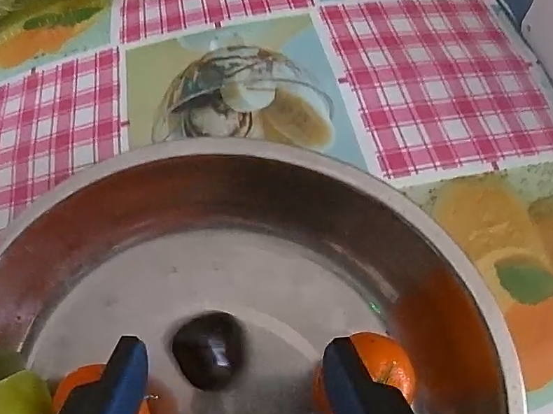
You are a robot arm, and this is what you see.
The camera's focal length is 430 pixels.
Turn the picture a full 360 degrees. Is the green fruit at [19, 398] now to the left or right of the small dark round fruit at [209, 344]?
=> Left
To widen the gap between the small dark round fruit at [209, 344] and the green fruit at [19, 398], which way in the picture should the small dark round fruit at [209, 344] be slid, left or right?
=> Right
